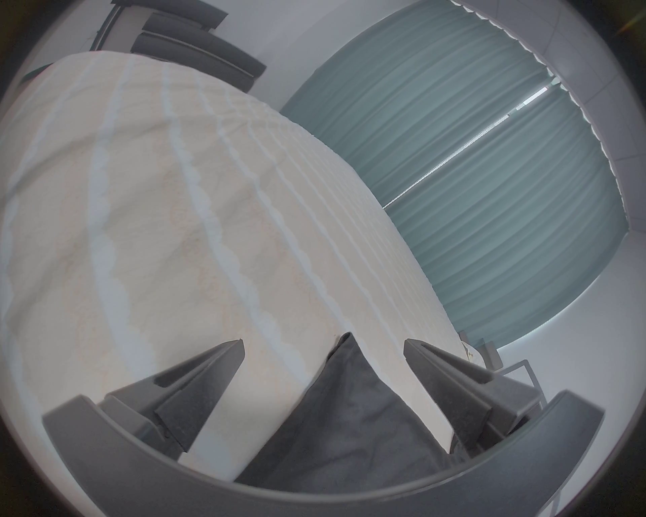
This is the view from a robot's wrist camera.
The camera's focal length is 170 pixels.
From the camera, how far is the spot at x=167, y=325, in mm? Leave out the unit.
68

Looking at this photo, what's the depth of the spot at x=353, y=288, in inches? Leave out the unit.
8.9

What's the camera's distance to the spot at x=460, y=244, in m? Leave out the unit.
1.148

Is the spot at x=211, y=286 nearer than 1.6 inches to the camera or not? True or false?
False

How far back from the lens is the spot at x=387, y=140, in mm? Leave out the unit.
1234

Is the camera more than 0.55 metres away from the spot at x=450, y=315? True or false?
True

